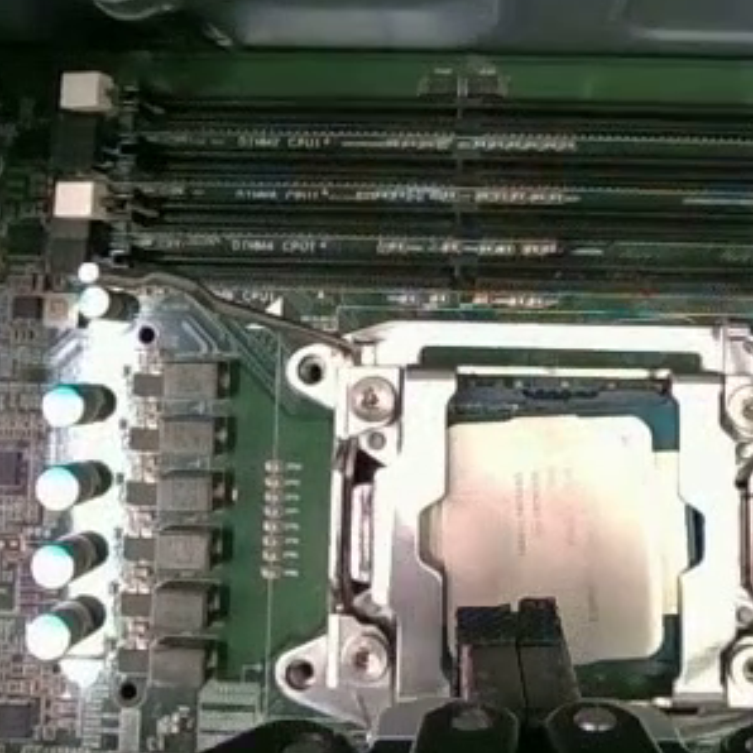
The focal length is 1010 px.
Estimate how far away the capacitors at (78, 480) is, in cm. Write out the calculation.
Real size ≈ 1.4 cm
Opposite edges: (36, 497), (109, 468)
Size in the image = √((109 − 36)² + (497 − 468)²) = 79 px
Distance = focal length × real size / size in the image = 1010 × 1.4 / 79 = 17.9 cm
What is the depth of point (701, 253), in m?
0.191
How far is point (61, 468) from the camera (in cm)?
18.2
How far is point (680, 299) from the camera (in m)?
0.191
